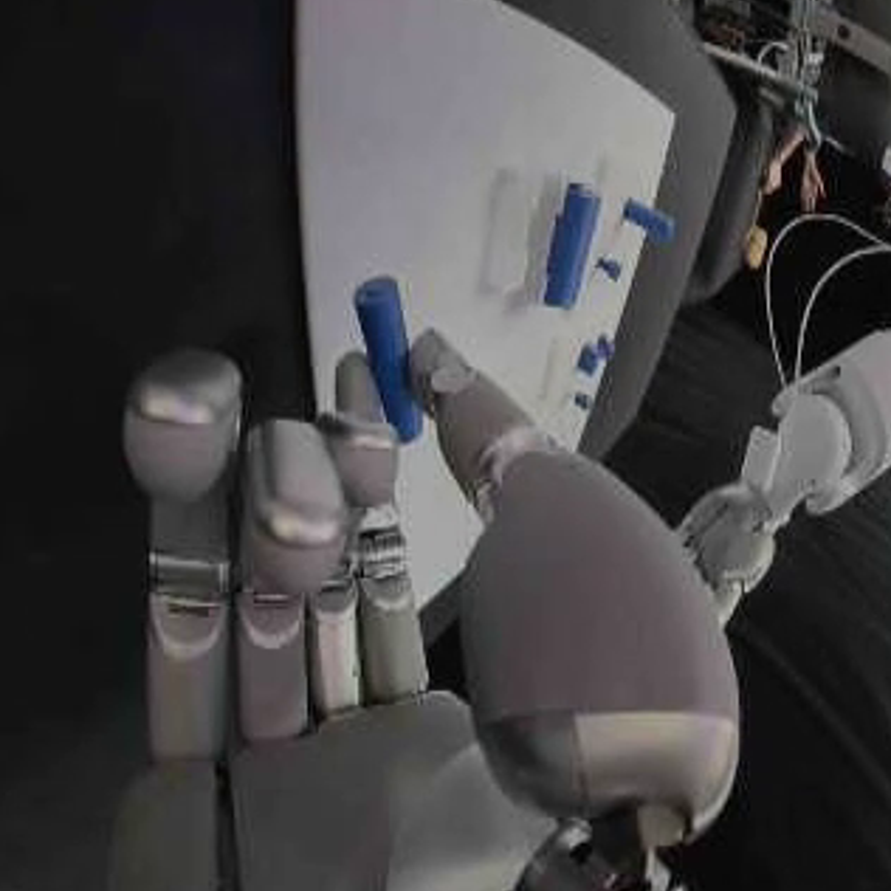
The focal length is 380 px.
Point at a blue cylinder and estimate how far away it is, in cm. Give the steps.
Position in the image: (568, 260)
Endpoints: (556, 306), (585, 185)
Apparent span = √((585 − 556)² + (306 − 185)²) = 124 px
True span ≈ 6.3 cm
Distance = focal length × true span / apparent span = 380 × 6.3 / 124 = 19.3 cm
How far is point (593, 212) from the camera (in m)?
0.189
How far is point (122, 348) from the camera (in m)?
0.100
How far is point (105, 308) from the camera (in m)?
0.091
